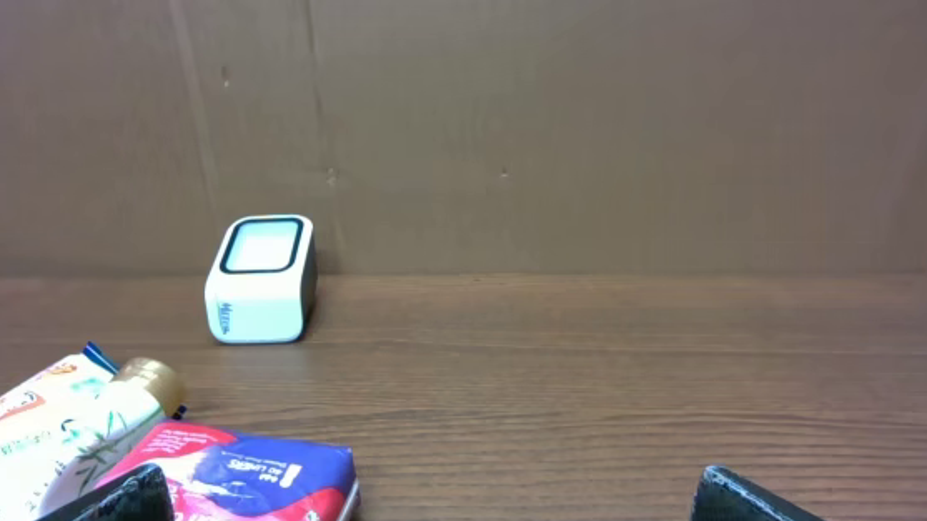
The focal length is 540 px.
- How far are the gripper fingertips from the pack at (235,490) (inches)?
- 8.0 in
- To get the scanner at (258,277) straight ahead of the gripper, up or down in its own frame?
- down
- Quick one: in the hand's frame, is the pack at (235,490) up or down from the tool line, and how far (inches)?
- down 4.9 in
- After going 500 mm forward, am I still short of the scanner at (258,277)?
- no
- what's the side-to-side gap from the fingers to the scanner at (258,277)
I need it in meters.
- left 0.158 m
